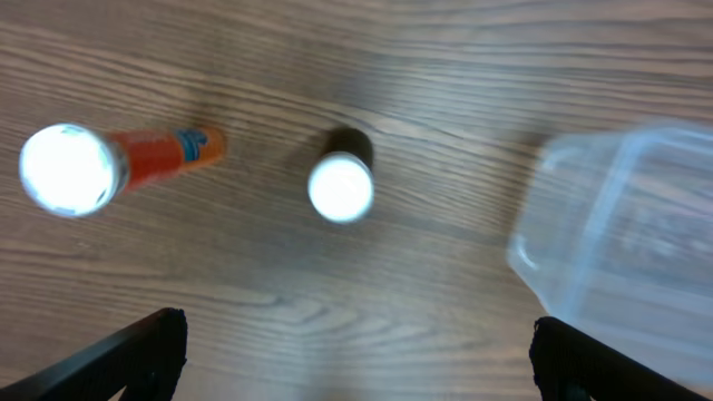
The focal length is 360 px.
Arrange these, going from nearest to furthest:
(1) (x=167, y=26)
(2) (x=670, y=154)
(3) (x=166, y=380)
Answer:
(3) (x=166, y=380) → (1) (x=167, y=26) → (2) (x=670, y=154)

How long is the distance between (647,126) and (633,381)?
28.3cm

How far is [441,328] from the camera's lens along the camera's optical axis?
1.001ft

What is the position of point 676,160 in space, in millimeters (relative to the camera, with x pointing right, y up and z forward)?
(245, 31, 275)

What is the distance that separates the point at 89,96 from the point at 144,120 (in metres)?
0.042

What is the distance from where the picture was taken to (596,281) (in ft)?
0.974

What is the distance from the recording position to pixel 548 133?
27.0 cm

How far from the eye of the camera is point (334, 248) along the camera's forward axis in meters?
0.289

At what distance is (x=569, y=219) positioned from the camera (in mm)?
285

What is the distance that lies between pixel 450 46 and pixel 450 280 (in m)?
0.179

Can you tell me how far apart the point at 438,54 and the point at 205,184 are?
198mm

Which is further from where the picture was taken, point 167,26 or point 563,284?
point 563,284

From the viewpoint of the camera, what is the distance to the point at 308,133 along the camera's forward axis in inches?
10.60

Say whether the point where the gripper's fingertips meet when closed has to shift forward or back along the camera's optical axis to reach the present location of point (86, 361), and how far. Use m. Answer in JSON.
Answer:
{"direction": "back", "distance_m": 0.031}

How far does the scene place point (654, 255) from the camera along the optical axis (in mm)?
292

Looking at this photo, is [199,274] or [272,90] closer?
[272,90]

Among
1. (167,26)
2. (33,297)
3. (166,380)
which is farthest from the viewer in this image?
(33,297)

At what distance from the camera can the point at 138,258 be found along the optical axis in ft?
0.953

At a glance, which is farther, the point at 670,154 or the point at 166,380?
the point at 670,154

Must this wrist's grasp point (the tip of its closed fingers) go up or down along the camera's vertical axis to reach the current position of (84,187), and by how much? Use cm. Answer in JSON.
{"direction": "up", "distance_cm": 3.9}

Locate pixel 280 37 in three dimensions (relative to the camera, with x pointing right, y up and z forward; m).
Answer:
(-0.055, 0.116, 0.255)

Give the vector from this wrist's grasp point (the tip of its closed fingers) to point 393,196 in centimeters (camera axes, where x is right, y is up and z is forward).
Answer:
(2.8, 3.7, 18.5)

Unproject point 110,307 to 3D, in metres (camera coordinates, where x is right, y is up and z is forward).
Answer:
(-0.207, -0.089, 0.300)

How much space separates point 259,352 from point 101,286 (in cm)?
14.0

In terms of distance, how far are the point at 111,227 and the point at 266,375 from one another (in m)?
0.178

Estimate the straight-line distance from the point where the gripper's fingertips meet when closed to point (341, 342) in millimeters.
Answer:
230

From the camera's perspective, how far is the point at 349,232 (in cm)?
28.6
